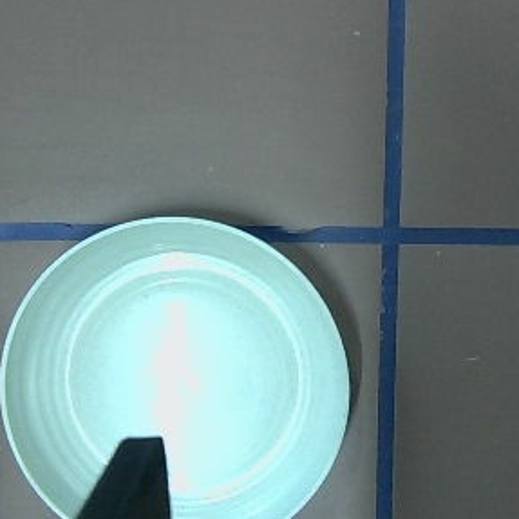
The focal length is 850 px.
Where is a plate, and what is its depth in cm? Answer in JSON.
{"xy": [170, 328], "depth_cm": 49.7}
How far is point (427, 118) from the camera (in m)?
0.492
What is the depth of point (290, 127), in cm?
49.1
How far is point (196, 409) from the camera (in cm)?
50.3
